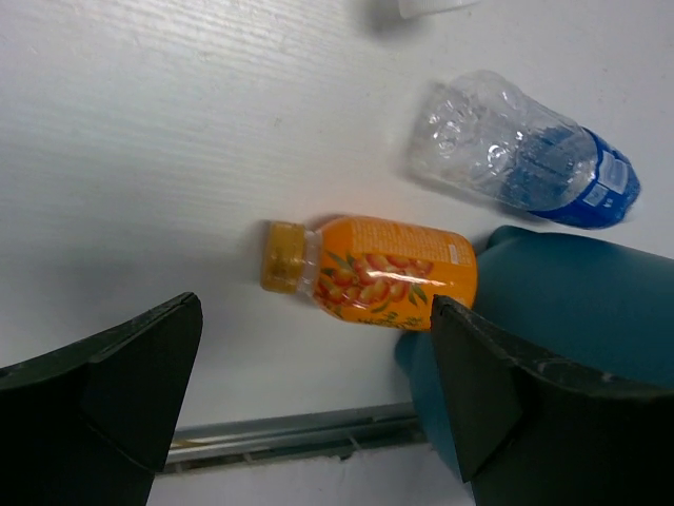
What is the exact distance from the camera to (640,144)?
0.364 meters

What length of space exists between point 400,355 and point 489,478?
23.6cm

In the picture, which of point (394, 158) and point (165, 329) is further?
point (394, 158)

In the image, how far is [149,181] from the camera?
0.210 metres

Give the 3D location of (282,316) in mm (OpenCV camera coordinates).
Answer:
(-30, 39, 273)

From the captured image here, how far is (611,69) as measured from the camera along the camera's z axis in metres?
0.316

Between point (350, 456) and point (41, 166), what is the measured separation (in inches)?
12.03

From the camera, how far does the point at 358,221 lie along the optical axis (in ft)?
0.753

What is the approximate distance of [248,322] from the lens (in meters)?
0.264

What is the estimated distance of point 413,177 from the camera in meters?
0.276

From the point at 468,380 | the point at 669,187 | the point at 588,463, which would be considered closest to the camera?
the point at 588,463

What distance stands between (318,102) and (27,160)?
5.71 inches

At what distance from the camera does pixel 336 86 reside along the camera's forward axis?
233 millimetres

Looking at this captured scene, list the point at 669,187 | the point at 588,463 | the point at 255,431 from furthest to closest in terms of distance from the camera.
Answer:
the point at 669,187 → the point at 255,431 → the point at 588,463

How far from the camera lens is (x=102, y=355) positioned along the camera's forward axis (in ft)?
0.289

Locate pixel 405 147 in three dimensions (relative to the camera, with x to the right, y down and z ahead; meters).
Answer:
(0.049, -0.071, 0.265)

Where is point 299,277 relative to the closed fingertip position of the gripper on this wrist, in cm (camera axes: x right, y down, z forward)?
(-1.1, -0.5, 7.6)

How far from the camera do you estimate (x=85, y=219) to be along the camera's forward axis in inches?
8.03

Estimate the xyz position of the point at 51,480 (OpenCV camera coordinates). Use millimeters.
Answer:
(-50, 40, 73)

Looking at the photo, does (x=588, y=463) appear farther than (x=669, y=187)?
No

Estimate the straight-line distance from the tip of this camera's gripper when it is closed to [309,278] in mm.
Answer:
77

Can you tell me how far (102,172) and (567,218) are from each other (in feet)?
0.943

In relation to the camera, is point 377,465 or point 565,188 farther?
point 377,465

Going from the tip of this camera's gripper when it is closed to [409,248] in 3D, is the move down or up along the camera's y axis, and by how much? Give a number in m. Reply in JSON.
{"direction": "up", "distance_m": 0.021}

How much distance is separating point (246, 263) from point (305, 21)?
5.35 inches

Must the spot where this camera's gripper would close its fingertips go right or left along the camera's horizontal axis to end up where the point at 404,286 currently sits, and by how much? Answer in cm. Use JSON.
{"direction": "right", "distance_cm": 4.6}

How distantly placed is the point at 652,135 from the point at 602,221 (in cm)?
15.0
